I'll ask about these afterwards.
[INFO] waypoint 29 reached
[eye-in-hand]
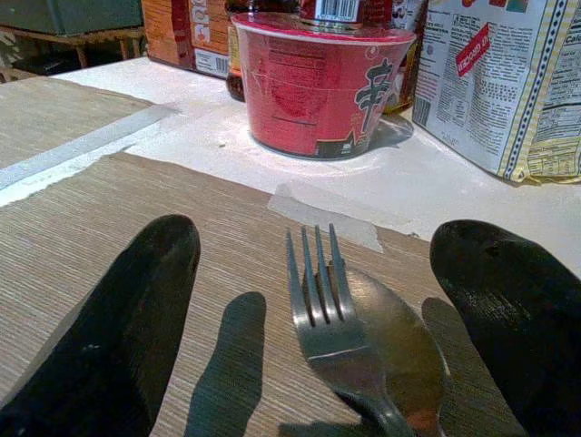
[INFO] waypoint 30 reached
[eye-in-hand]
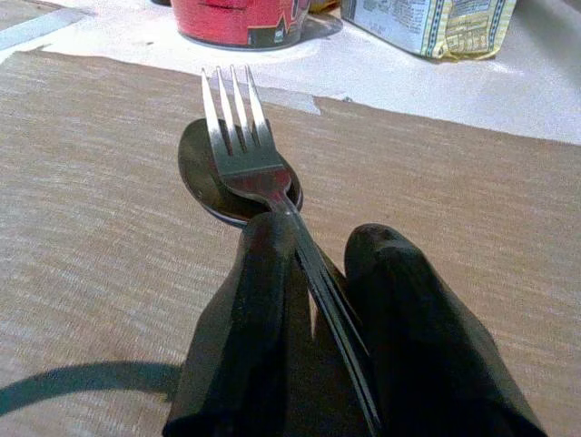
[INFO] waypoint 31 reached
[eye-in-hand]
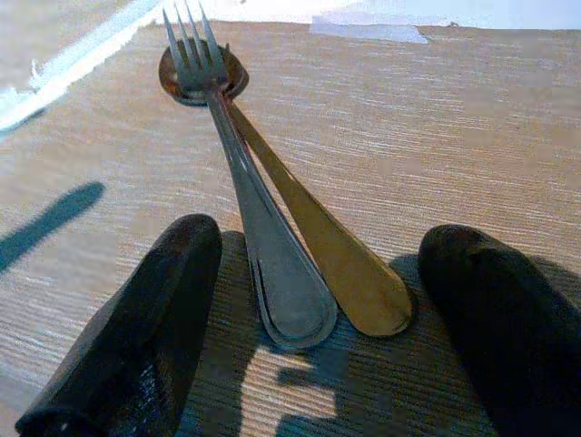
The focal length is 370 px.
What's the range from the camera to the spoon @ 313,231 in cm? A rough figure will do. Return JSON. {"value_cm": 11}
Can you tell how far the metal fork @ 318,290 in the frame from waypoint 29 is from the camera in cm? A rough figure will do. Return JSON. {"value_cm": 14}
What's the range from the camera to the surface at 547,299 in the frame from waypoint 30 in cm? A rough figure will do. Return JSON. {"value_cm": 11}
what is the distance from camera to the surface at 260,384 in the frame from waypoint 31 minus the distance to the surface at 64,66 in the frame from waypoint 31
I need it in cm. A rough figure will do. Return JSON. {"value_cm": -14}
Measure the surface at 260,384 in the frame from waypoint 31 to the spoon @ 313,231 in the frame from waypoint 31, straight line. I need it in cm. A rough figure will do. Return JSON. {"value_cm": 5}
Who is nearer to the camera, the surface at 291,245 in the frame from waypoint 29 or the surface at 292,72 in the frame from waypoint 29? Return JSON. {"value": "surface at 291,245 in the frame from waypoint 29"}
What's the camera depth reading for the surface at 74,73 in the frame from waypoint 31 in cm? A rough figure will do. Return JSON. {"value_cm": 22}
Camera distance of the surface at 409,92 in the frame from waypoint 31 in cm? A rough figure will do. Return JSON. {"value_cm": 15}
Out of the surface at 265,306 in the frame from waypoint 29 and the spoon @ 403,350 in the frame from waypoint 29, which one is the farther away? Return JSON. {"value": "surface at 265,306 in the frame from waypoint 29"}
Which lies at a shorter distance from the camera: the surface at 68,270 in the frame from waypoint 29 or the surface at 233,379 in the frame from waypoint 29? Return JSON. {"value": "surface at 233,379 in the frame from waypoint 29"}
